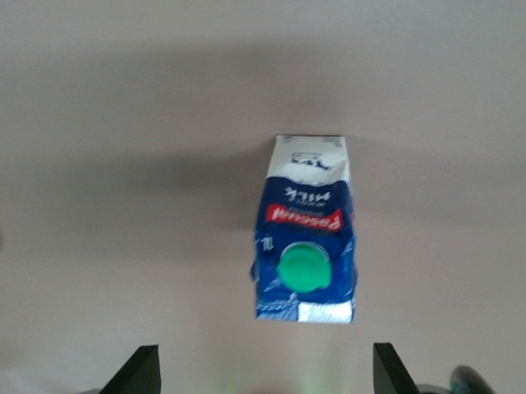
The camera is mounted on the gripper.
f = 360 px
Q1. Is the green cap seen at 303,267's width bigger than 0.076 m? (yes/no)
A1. no

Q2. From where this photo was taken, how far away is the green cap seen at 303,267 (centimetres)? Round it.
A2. 24

